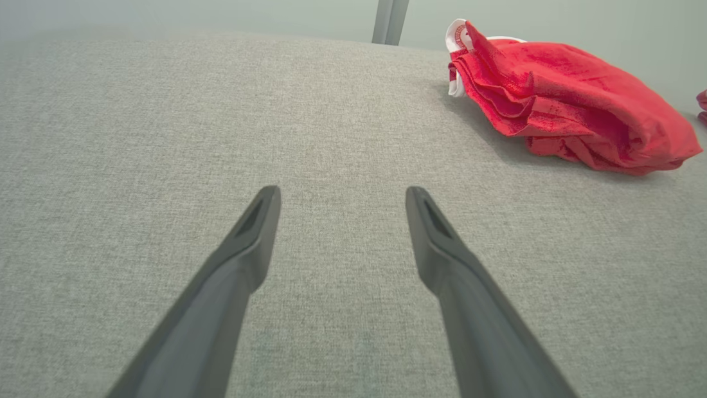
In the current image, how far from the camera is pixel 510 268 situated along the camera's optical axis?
18.7 centimetres

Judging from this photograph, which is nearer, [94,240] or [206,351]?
[206,351]

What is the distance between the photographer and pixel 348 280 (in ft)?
0.547

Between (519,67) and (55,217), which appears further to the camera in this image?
(519,67)

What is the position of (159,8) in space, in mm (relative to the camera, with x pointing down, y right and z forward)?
(-400, -406, 606)

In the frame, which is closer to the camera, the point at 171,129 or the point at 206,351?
the point at 206,351

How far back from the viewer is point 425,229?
3.69 inches

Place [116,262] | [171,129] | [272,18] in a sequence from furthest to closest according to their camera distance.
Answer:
[272,18] > [171,129] > [116,262]

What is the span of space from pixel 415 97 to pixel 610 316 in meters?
0.216

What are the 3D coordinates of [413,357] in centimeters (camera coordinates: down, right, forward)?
(7.3, 2.7, 15.0)

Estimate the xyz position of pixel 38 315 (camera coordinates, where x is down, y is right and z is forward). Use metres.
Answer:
(0.053, -0.141, 0.130)

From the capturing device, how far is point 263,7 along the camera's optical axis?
2.115 feet

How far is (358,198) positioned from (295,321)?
3.26 inches

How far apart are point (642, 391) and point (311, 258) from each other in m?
0.175

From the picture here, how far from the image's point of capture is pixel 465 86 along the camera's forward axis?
260 mm

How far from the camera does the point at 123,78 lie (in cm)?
25.4

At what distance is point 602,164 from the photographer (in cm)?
25.9

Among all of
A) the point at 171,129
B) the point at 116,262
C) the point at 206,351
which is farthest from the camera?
the point at 171,129

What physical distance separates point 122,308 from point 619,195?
0.330 m

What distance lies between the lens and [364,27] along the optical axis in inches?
28.24

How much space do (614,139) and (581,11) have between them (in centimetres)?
72.1

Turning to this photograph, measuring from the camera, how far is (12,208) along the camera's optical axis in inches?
6.16

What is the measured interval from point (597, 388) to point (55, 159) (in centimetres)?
32.6
